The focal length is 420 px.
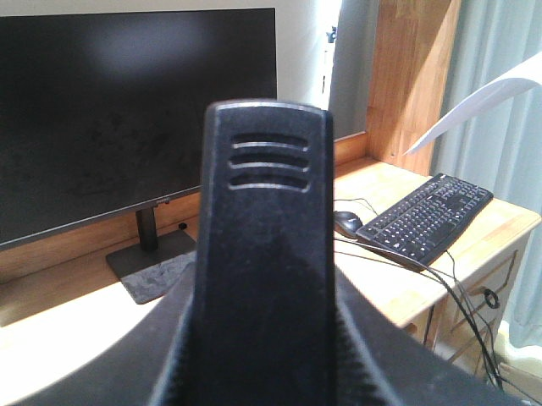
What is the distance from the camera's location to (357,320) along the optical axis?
3.21 inches

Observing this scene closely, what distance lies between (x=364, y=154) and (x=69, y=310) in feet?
3.352

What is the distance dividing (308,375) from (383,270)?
0.811 m

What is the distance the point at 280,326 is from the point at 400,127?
130.3 cm

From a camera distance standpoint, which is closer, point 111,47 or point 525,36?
point 111,47

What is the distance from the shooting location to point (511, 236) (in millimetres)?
957

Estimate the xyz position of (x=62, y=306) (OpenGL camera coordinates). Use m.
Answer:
(-0.346, -0.210, -0.744)

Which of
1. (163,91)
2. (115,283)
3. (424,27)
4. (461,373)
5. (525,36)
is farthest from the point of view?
(525,36)

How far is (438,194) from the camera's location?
1078mm

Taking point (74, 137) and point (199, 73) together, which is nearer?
point (74, 137)

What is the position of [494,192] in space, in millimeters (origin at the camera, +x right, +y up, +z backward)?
(873, -19, -1561)

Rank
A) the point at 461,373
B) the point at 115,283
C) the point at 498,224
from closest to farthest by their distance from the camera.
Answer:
the point at 461,373 < the point at 115,283 < the point at 498,224

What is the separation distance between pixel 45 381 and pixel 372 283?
1.837 ft

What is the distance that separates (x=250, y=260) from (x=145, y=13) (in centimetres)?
65.3

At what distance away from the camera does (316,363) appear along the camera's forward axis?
7.0 cm

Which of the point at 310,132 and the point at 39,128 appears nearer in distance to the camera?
the point at 310,132

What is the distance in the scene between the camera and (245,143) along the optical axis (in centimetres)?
9.5

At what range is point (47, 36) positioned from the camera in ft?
1.889

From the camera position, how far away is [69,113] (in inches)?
24.44

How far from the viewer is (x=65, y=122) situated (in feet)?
2.038

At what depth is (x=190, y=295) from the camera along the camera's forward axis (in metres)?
0.092

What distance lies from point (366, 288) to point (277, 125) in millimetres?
744

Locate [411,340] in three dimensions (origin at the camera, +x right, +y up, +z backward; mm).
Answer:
(27, -27, -75)
